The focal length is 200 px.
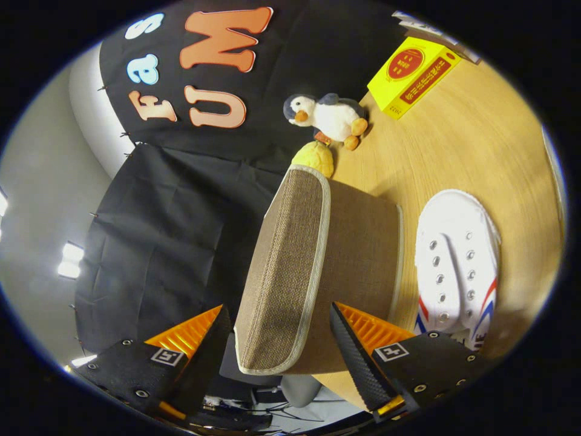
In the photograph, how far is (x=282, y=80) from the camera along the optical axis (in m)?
0.545

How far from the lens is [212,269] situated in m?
0.982

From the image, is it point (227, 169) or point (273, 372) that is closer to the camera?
point (273, 372)

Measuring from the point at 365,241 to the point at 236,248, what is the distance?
3.072 ft

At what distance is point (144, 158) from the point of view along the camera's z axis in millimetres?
1105

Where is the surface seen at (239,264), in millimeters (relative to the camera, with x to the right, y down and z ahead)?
(-276, 288, 1026)

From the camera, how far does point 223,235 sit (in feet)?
3.479

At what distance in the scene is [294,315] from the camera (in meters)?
0.143

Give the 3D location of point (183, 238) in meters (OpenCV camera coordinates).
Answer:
(-0.602, 0.132, 1.003)

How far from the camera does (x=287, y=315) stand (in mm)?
141

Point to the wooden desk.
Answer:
[465,151]

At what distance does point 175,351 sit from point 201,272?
103.4cm

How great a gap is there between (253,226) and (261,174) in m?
0.346

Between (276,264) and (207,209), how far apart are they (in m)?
1.055

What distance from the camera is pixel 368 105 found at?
443 mm

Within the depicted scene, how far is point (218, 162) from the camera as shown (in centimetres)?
114.0

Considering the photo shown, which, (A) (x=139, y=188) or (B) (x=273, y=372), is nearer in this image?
(B) (x=273, y=372)

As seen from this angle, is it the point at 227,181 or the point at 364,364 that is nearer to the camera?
the point at 364,364
